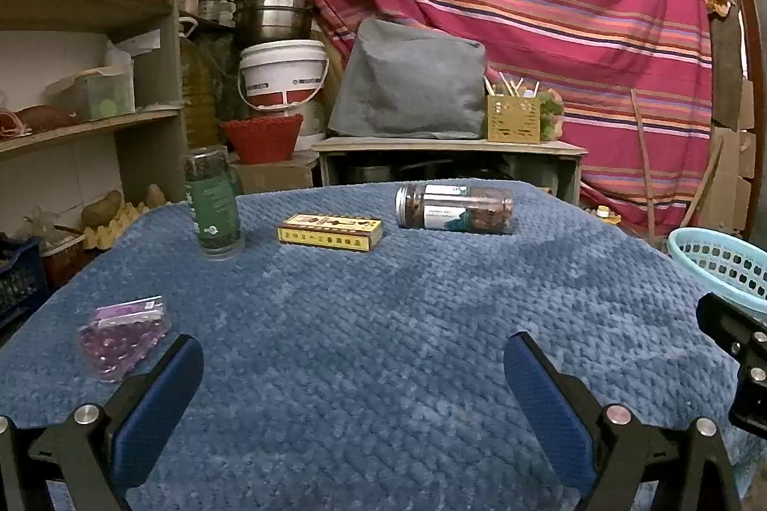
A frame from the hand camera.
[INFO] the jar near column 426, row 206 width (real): 5.7 centimeters
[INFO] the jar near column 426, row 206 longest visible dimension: 15.0 centimeters
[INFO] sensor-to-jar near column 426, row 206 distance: 45.7 centimeters
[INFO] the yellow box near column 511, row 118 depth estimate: 91.8 centimeters
